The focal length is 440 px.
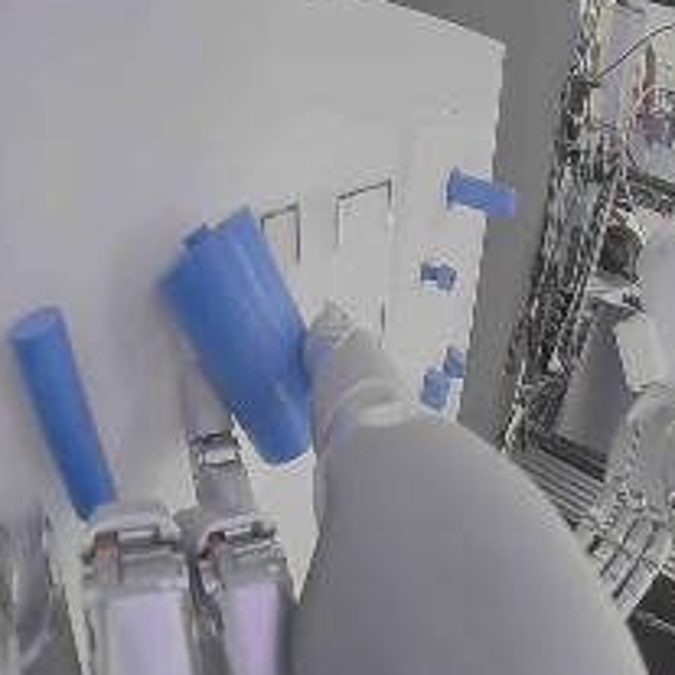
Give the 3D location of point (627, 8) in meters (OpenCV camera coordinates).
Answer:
(0.539, -0.536, 0.675)

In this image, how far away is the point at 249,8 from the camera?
0.457ft

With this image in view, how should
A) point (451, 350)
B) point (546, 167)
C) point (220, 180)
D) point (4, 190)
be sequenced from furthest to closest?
1. point (546, 167)
2. point (451, 350)
3. point (220, 180)
4. point (4, 190)

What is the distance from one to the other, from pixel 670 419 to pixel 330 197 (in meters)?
0.353

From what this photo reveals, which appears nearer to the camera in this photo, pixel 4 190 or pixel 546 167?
pixel 4 190

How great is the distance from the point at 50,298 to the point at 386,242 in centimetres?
16.9

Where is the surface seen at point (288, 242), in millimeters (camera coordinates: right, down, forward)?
(-20, -31, 178)

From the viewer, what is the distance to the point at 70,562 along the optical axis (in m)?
0.121

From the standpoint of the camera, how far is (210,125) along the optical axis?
0.138 metres

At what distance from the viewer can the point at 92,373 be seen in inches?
4.75

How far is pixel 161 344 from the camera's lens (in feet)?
0.459

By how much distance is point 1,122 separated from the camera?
8.7cm

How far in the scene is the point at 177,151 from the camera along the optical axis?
13.0 centimetres

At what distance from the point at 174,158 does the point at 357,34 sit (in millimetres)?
102

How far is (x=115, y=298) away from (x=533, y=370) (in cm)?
82.3

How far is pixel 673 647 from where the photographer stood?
802 mm

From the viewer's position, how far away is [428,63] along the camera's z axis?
23.8 cm

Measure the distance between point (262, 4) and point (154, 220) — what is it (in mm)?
73

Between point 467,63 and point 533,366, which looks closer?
point 467,63

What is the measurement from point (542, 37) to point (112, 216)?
18.60 inches

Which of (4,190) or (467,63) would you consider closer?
(4,190)

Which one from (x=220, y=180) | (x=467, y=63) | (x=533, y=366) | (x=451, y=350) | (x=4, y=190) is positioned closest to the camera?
(x=4, y=190)

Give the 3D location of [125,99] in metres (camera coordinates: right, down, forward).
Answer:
(-0.059, -0.056, 0.113)
